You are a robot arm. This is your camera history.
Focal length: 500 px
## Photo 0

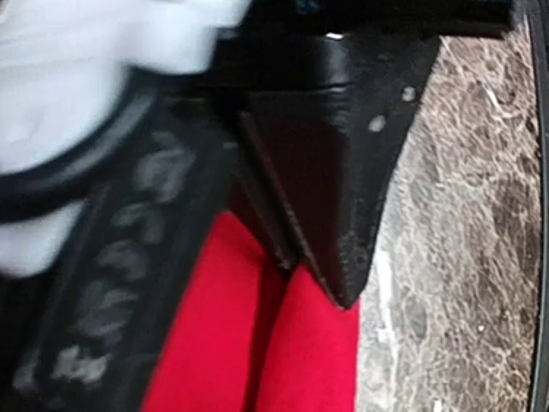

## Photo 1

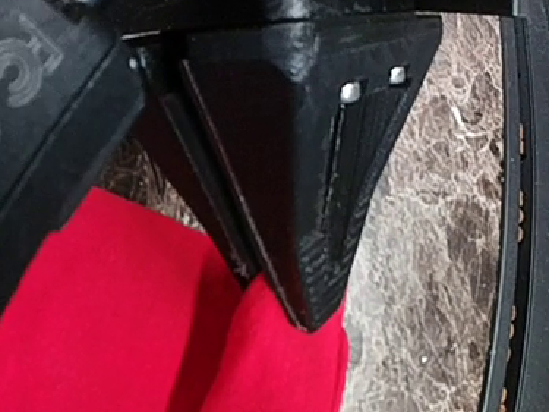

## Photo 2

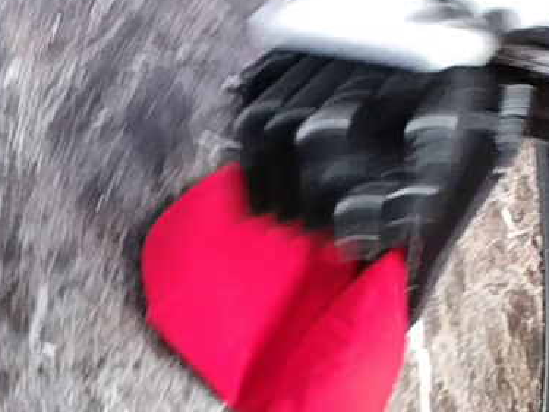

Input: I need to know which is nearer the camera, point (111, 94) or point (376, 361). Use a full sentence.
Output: Of point (111, 94) and point (376, 361), the one in front from the camera's view is point (376, 361).
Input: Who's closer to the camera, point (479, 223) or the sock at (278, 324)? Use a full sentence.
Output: In this photo, of point (479, 223) and the sock at (278, 324), the one closer to the camera is the sock at (278, 324).
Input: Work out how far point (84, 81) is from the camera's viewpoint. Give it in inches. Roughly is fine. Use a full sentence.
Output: The depth of point (84, 81) is 7 inches.
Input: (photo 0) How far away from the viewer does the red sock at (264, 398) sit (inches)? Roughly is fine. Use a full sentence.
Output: The image puts the red sock at (264, 398) at a depth of 5 inches.
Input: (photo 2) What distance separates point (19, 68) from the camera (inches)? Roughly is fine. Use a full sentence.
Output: The camera is separated from point (19, 68) by 7 inches.
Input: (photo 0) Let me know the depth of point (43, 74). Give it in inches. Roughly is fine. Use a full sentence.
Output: The z-distance from the camera to point (43, 74) is 2 inches.
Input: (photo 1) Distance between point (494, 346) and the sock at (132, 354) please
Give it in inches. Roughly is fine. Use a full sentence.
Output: From point (494, 346) to the sock at (132, 354) it is 5 inches.
